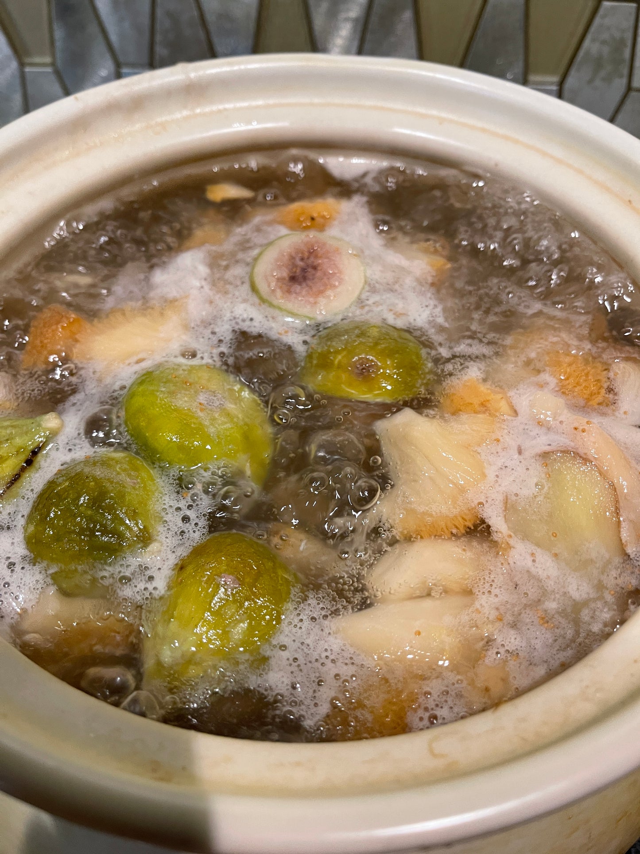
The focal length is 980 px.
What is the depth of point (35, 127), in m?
0.36
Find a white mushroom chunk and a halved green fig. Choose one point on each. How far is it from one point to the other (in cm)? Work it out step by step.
White mushroom chunk: at (414, 632), depth ≈ 27.2 cm
Halved green fig: at (216, 607), depth ≈ 26.9 cm
Offset in the image plane ≈ 5.5 cm
Depth offset = 27.2 − 26.9 = 0.3 cm
Total distance = √(offset in the image plane² + depth offset²) = √(5.5² + 0.3²) = 5.5 cm
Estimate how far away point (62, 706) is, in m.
0.25
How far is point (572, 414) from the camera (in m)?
0.32
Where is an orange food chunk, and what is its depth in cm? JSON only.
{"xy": [373, 707], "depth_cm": 26.4}
